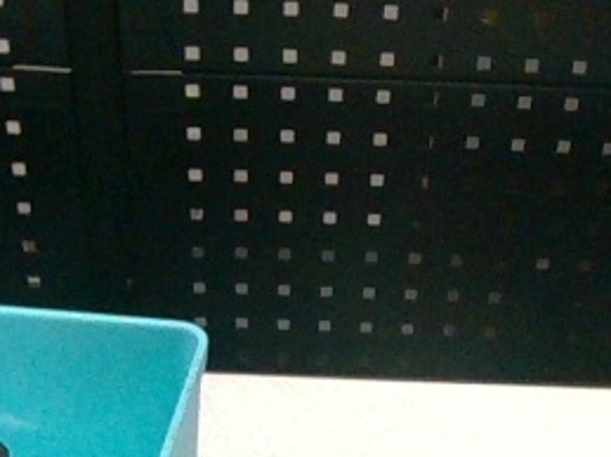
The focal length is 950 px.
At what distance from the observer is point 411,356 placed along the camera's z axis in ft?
2.81

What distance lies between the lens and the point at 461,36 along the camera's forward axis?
0.72 meters

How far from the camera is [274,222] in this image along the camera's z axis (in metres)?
0.80

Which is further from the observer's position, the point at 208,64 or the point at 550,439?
the point at 208,64

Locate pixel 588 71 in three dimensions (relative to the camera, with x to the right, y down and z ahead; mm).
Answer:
(220, -122, 739)

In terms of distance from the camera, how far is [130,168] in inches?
30.58

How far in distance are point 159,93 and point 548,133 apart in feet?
1.02

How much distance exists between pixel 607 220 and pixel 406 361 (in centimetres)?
21.7

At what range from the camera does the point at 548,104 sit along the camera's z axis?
75.0cm

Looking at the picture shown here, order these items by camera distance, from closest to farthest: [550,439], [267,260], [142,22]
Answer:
[550,439] → [142,22] → [267,260]

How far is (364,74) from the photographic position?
2.421 feet

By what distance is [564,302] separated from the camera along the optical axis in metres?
0.83

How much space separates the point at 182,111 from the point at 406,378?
0.32m

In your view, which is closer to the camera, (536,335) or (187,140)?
(187,140)

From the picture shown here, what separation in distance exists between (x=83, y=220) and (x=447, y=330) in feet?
1.09

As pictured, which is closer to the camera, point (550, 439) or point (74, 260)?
point (550, 439)

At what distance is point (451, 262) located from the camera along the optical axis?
0.81m

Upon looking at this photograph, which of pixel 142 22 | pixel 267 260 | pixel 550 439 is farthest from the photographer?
pixel 267 260

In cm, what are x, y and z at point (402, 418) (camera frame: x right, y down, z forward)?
(5.1, 10.2, 49.8)

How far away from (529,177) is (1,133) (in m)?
0.43

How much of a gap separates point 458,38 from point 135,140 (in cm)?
26.7

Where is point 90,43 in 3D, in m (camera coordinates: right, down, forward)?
(-0.163, -0.141, 0.728)

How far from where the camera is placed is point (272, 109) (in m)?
0.75
